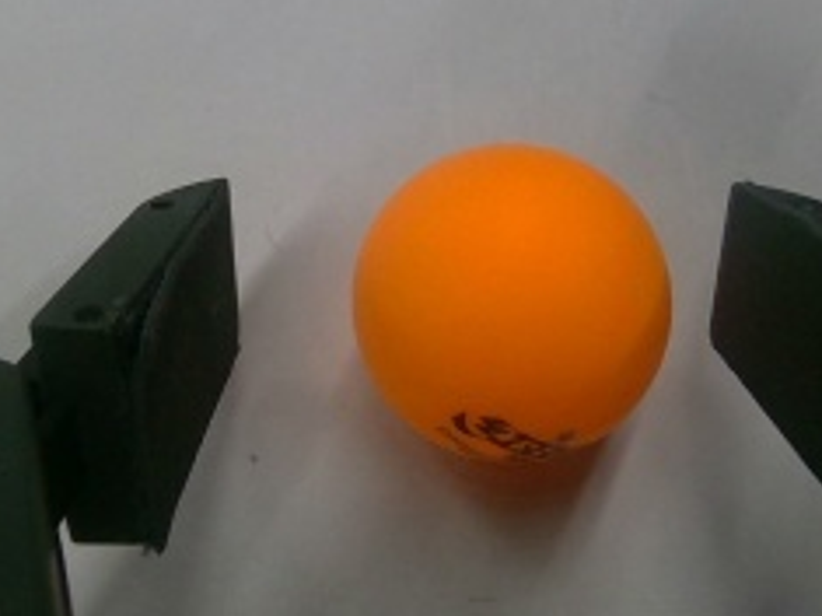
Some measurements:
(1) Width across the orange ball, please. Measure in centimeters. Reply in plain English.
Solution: The physical width of the orange ball comes out to 3.7 centimeters.
